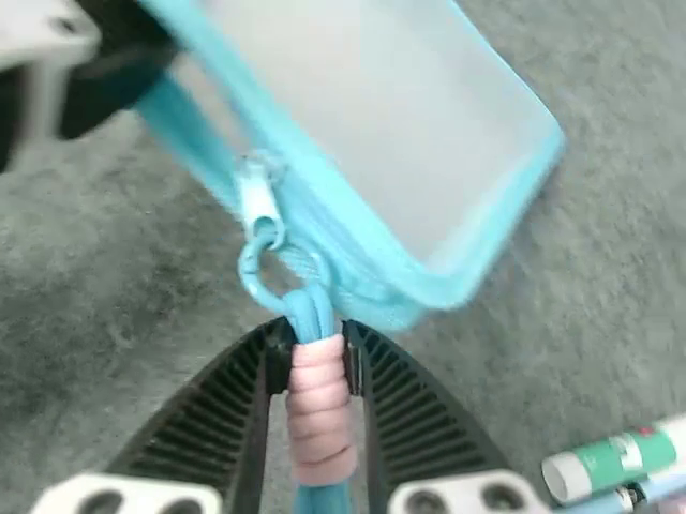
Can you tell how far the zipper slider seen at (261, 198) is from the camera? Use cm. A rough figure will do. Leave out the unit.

13

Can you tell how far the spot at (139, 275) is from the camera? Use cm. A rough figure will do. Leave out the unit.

23

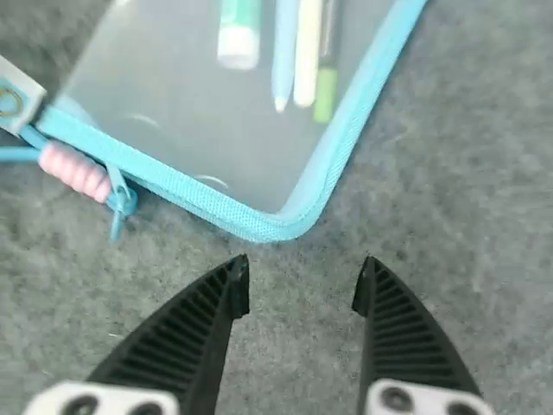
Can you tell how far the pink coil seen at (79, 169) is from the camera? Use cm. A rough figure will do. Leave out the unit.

17

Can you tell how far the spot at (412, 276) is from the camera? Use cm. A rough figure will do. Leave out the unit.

21

